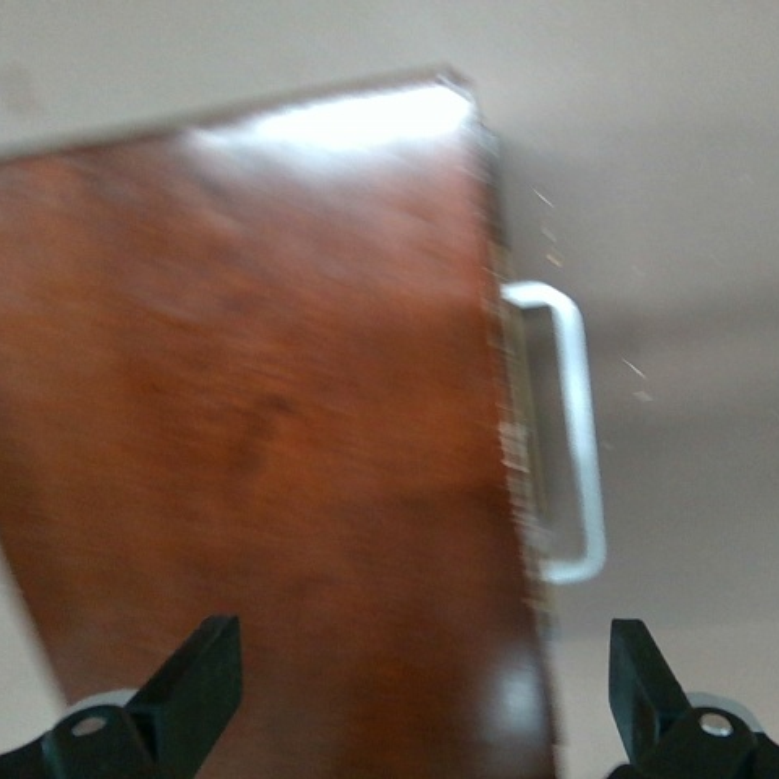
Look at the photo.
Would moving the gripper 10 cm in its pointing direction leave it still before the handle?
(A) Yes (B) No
A
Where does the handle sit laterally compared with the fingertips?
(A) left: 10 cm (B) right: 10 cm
B
